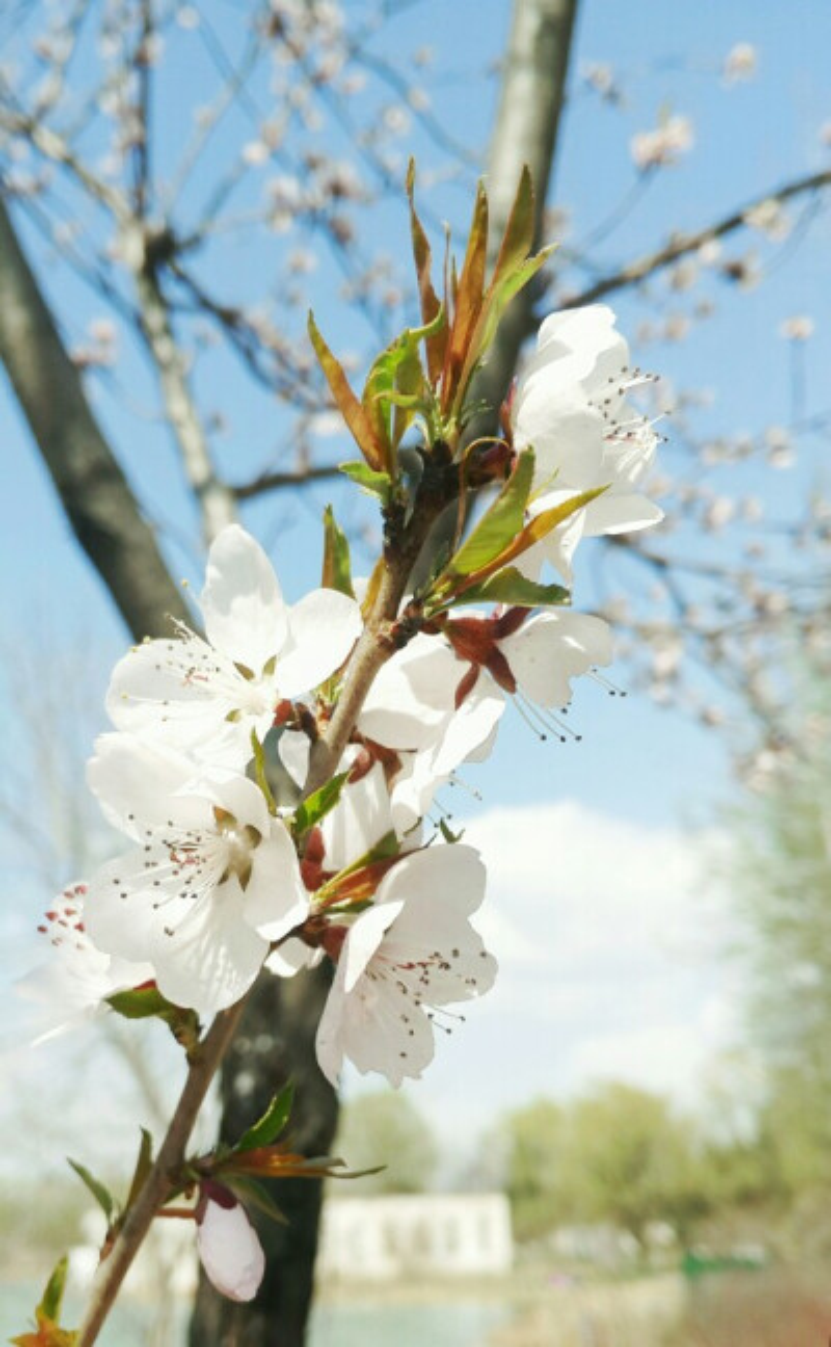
The physical width of the white blossom at (190, 874) comes out to 0.04 metres.
Along the camera's viewing axis, the white blossom at (190, 874) is 0.28 metres out.
Lengthwise, the cluster of white flowers at (391, 772) comes in at around 0.15 metres.
The z-distance from the camera to the cluster of white flowers at (391, 772) is 0.28 metres.
